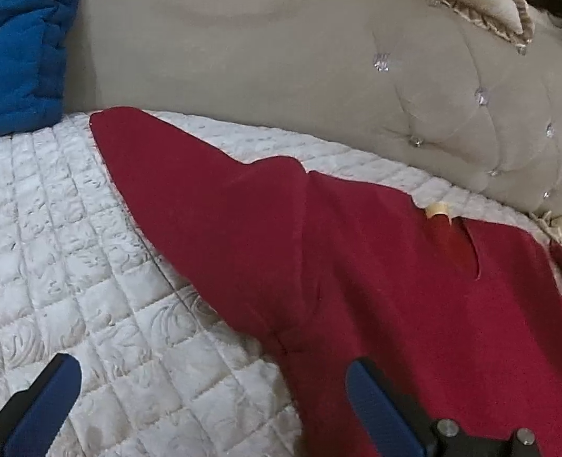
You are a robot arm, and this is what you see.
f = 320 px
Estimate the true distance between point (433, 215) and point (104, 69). Around 496 mm.
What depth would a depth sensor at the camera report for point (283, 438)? Around 145 mm.
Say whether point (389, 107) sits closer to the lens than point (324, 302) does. no
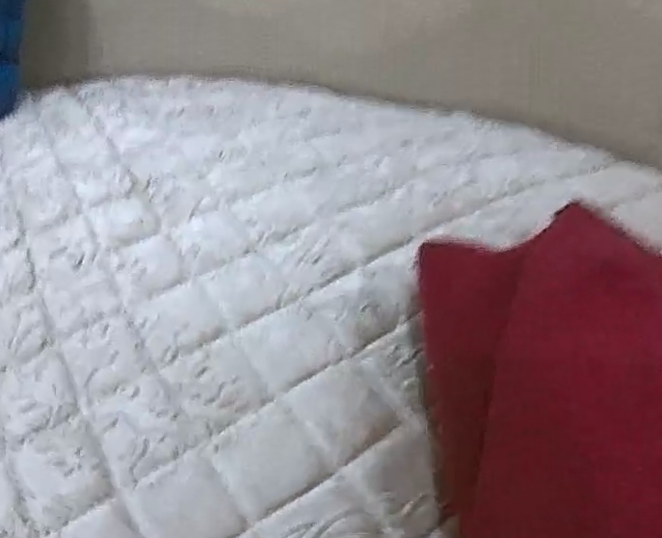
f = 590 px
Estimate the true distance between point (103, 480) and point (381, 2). Around 327 mm.
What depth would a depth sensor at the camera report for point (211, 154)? Around 314 mm.
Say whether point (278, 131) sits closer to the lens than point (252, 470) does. no
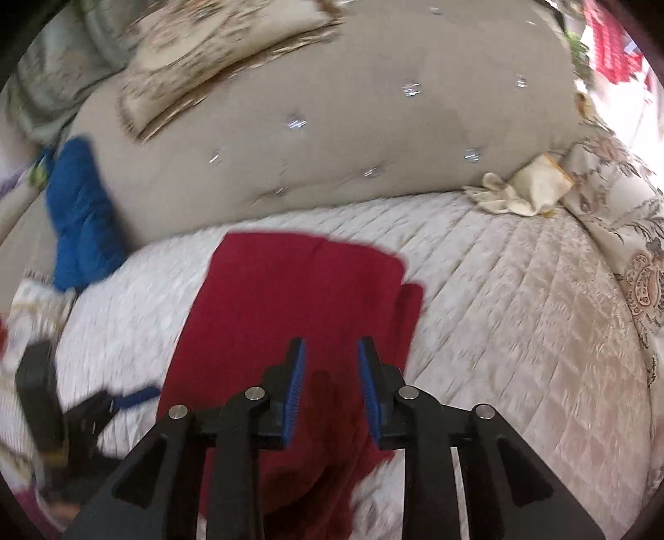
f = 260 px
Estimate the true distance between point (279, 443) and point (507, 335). Around 197 mm.
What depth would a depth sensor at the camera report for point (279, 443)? Around 61 mm.
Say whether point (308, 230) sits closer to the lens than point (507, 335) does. no
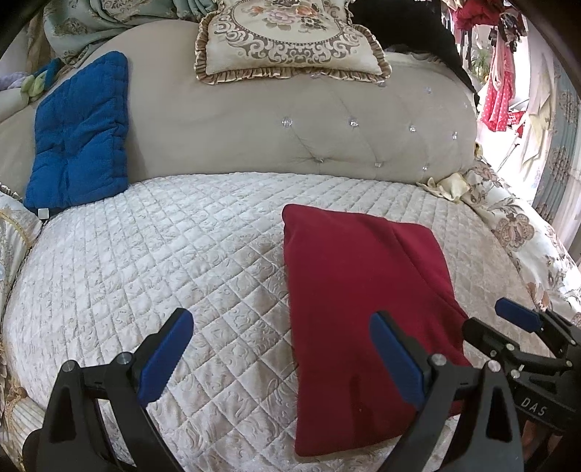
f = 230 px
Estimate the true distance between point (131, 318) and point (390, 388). Around 286 mm.
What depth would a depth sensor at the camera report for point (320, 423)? Around 120 mm.
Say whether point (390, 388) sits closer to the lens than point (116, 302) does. yes
